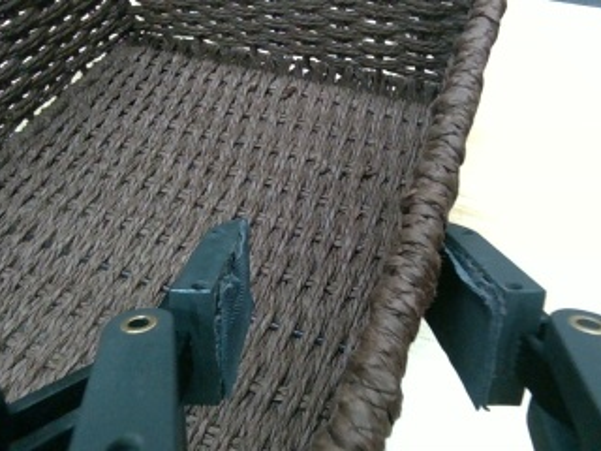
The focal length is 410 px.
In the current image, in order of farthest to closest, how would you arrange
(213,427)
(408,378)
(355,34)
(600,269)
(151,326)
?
1. (355,34)
2. (600,269)
3. (408,378)
4. (213,427)
5. (151,326)

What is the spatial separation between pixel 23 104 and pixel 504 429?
0.29 meters

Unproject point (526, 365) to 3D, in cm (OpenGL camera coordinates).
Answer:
(3.9, -2.4, -6.9)

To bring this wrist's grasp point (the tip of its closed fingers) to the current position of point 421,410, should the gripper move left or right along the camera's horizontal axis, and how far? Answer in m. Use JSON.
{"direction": "right", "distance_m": 0.041}

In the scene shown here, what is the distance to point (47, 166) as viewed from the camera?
22.7cm

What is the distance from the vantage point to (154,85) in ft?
0.85

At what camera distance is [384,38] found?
23.0 centimetres

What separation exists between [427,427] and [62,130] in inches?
9.73

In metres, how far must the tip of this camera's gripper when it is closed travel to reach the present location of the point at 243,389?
0.08

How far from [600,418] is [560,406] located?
0.58 inches

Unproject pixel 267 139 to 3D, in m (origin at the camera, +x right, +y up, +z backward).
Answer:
(-0.018, 0.048, -0.229)

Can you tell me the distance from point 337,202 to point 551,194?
0.13 meters

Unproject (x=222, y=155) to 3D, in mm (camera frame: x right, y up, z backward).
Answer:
(-43, 39, -225)

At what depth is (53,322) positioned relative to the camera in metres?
0.18

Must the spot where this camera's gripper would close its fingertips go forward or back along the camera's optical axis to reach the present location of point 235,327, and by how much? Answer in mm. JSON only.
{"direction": "back", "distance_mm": 28}

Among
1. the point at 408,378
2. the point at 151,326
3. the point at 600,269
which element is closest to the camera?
the point at 151,326

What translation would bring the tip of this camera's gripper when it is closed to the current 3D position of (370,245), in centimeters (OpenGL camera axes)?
(2.3, -0.3, -7.6)

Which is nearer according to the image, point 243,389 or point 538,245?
point 243,389

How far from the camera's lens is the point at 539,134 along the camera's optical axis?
26.0cm

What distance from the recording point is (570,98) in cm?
27.9

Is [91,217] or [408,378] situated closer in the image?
[408,378]

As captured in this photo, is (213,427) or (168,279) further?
(168,279)

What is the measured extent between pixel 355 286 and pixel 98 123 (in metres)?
0.18

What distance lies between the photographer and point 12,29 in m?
0.21

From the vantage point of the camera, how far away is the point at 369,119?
234 mm

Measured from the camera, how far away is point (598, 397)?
1.99 inches

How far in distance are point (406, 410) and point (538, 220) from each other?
0.13 metres
